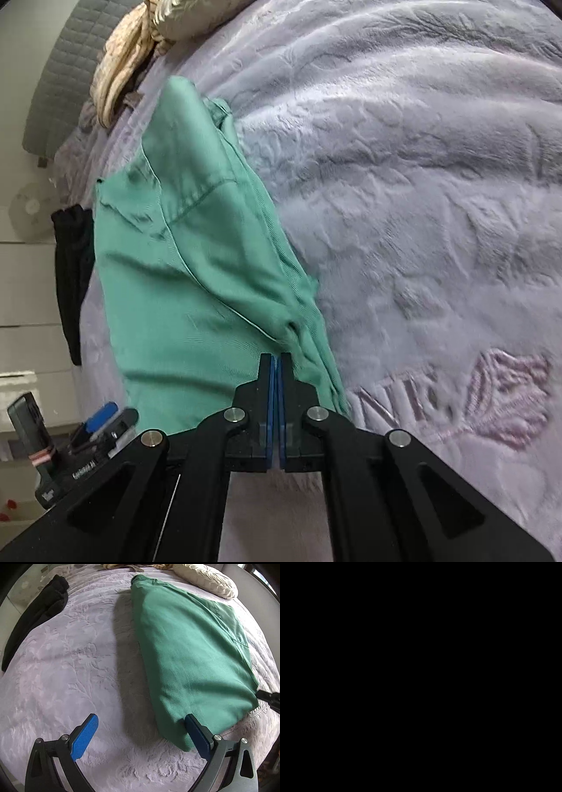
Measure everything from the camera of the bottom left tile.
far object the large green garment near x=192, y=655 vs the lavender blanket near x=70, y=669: lavender blanket
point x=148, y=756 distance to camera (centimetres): 14.2
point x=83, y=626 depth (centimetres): 19.5
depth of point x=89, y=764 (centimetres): 14.0
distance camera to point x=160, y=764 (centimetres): 13.7
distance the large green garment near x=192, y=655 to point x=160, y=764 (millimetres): 173
